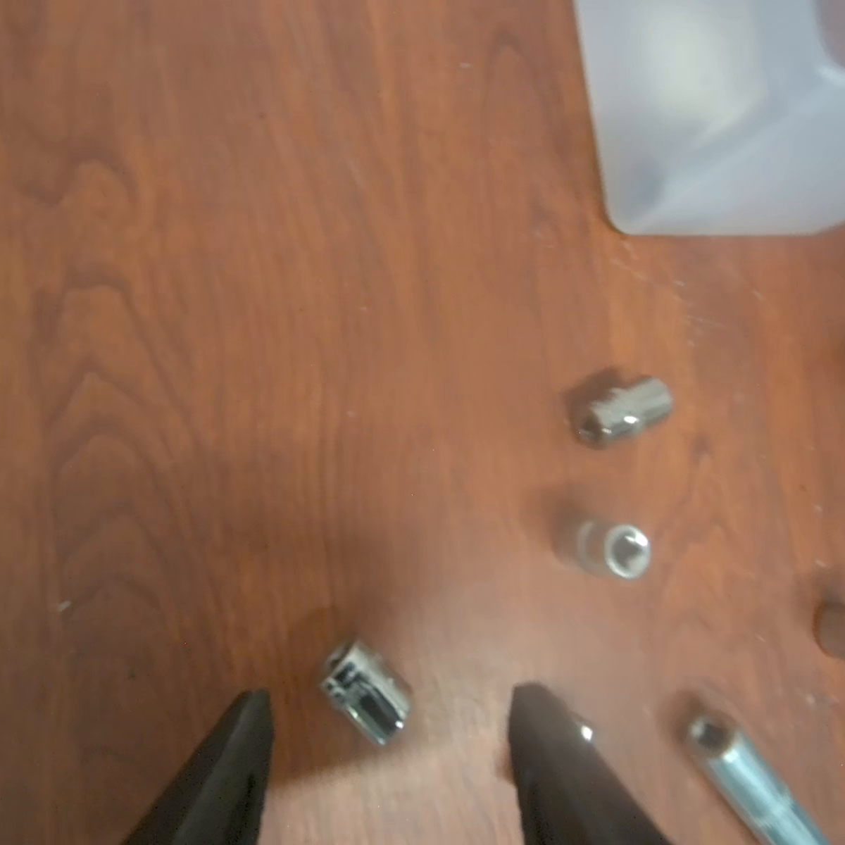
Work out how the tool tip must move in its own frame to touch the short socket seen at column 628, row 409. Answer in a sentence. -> The move that takes the tool tip to the short socket seen at column 628, row 409, in its own frame, is 7.1 cm to the right, 2.8 cm up and 7.0 cm forward.
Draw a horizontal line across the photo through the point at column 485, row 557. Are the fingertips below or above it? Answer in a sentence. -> In the photo, the fingertips are below the point at column 485, row 557.
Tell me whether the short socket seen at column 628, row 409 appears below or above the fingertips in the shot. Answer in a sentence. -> In the shot, the short socket seen at column 628, row 409 is above the fingertips.
